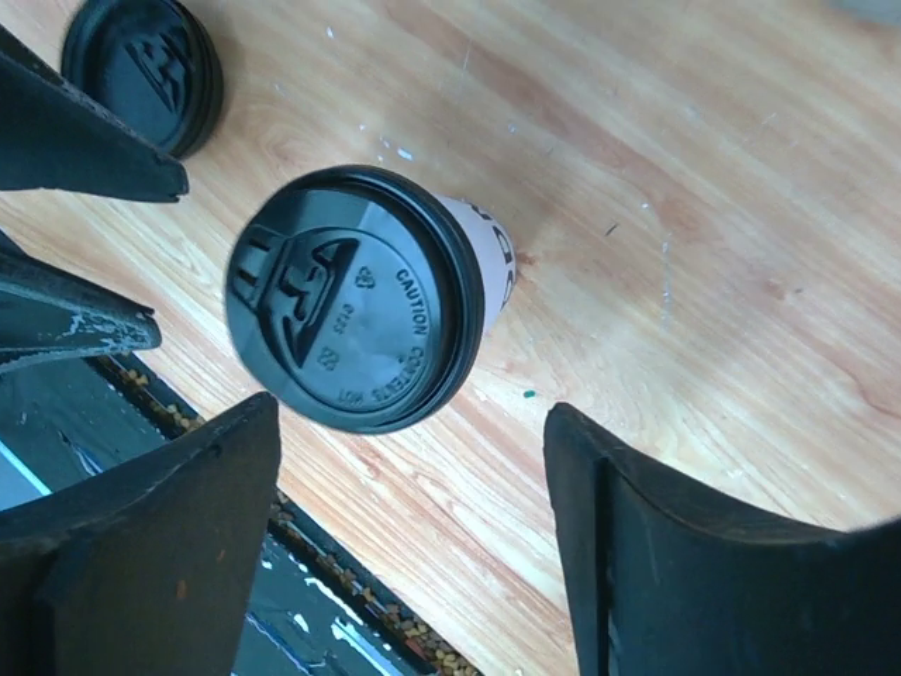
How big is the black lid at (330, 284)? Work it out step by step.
Physical size ~ 8.4 cm
Opposite edges: (239, 239), (473, 356)
Size in the image = sqrt((473 - 239)**2 + (356 - 239)**2) = 262 px
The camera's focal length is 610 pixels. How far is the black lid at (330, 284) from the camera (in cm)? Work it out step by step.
Distance from the camera = focal length * physical size / size in the image = 610 * 8.4 / 262 = 19.6 cm
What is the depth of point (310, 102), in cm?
30.8
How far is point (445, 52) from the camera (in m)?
0.28
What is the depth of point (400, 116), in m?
0.29
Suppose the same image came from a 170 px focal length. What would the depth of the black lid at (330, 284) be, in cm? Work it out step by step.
Distance from the camera = focal length * physical size / size in the image = 170 * 8.4 / 262 = 5.5 cm
